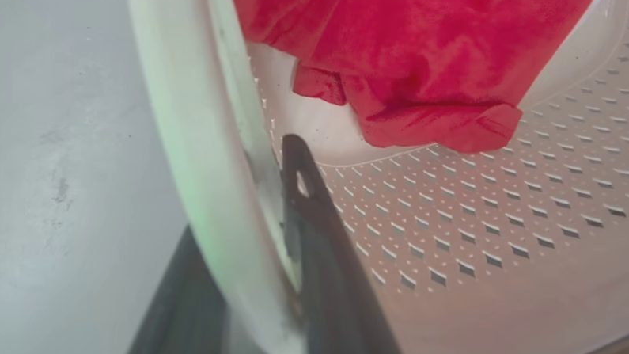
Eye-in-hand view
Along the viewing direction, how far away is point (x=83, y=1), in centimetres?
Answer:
22.3 centimetres
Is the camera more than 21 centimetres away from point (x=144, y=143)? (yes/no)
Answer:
Yes
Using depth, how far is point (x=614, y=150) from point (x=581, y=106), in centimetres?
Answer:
5.9 centimetres
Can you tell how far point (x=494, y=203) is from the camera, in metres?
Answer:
0.251 metres
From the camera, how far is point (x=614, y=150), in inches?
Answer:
10.4 inches
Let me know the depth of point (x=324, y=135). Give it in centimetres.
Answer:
27.8 centimetres
